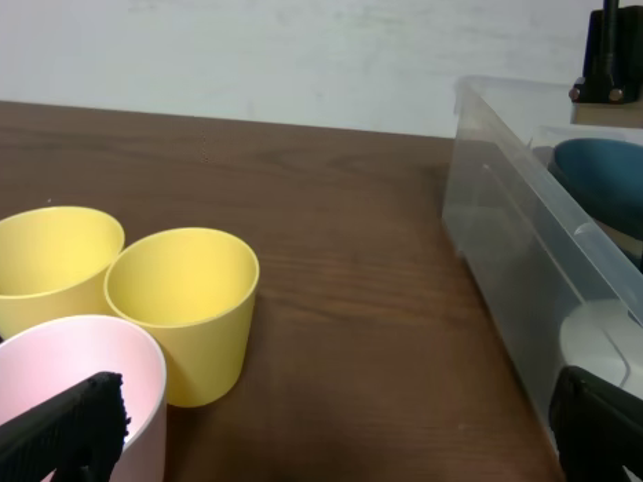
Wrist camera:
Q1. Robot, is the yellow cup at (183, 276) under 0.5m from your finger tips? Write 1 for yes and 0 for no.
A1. 1

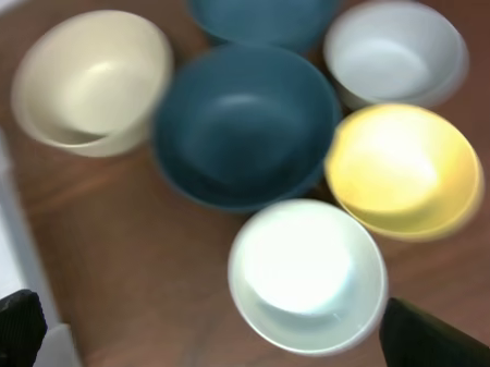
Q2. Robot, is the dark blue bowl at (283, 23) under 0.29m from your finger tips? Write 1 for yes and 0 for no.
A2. 0

